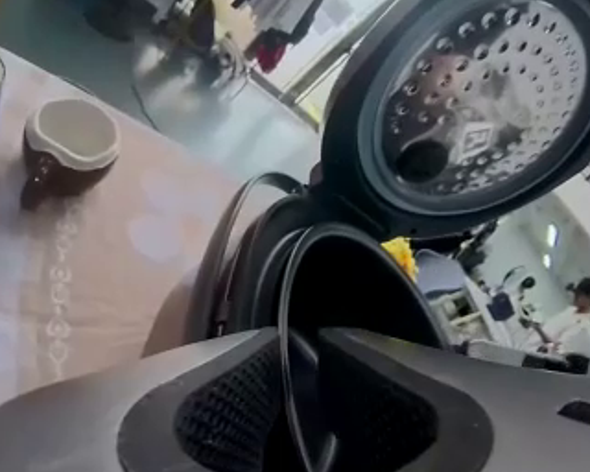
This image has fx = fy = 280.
(1) Please report the distance between the lens and pixel column 292, row 89.
Solution: about 3.17 m
(2) Depth-wise, pixel column 190, row 94 or pixel column 141, row 80: which comes first?
Solution: pixel column 141, row 80
(3) Less than 0.3 m from the camera: is that where pixel column 413, row 107 is? Write 1 for yes and 0 for no.
Solution: 1
